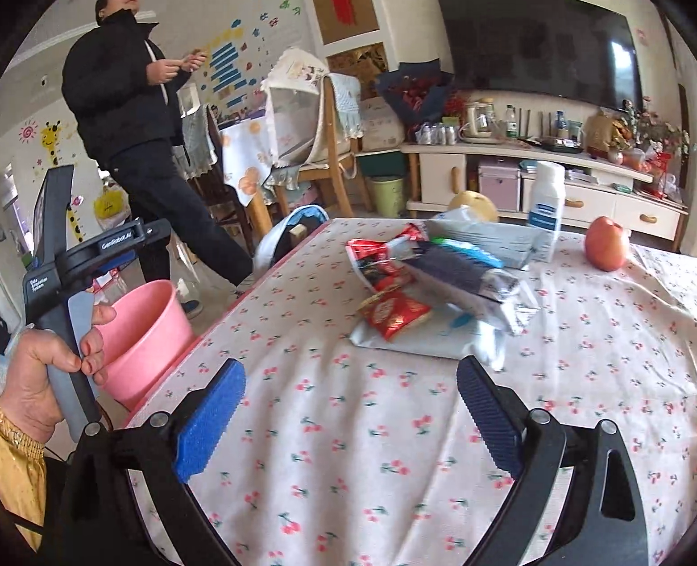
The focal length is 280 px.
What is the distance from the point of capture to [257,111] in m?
1.20

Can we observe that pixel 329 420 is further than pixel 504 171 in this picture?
No

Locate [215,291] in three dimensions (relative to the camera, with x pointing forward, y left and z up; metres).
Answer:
(1.387, 0.733, -0.048)

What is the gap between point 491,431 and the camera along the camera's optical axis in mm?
70

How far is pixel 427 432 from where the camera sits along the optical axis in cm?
17.8

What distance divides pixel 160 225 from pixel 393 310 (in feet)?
0.79

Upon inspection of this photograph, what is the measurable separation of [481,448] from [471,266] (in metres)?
0.14

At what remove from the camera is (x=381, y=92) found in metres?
1.23

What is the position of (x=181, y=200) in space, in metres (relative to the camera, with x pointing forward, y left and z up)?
(0.699, 0.510, 0.251)

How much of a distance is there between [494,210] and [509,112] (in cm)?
130.6

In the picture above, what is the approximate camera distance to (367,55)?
1278 mm

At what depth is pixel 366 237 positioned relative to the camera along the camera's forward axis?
46.7 centimetres

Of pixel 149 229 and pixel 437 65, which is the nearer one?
pixel 149 229

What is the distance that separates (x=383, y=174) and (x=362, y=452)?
157.5 centimetres

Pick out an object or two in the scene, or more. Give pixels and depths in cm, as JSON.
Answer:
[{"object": "dark packet", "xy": [458, 269], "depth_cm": 20.4}, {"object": "white pouch", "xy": [422, 342], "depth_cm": 23.1}, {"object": "white bottle", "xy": [545, 204], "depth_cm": 27.2}, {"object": "red wrapper", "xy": [394, 314], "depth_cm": 23.8}, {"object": "cherry-print tablecloth", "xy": [396, 459], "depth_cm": 16.6}, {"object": "pink bucket", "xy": [141, 320], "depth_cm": 39.9}]

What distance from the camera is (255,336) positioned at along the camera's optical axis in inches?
12.05

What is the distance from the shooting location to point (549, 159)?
98.1cm

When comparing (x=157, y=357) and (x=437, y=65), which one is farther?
(x=437, y=65)
